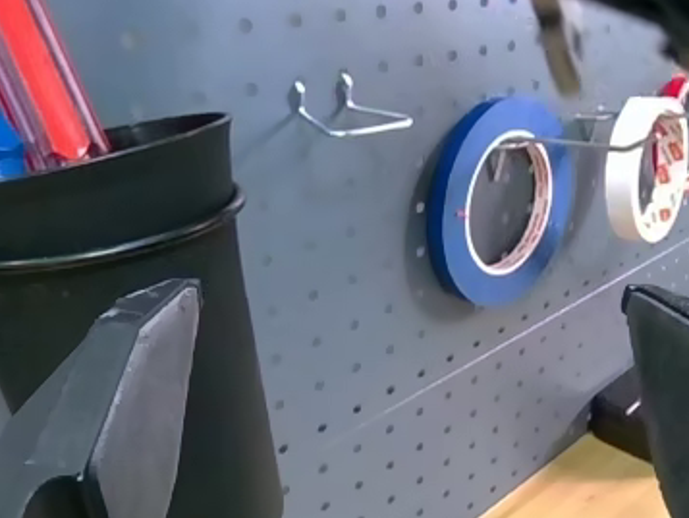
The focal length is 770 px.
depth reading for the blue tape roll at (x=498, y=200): 43.3 cm
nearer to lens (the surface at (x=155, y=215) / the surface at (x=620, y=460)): the surface at (x=155, y=215)
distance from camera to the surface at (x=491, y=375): 47.4 cm
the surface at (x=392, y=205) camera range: 37.7 cm
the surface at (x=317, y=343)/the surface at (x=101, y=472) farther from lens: the surface at (x=317, y=343)
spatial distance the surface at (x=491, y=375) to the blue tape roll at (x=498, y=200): 11.4 cm
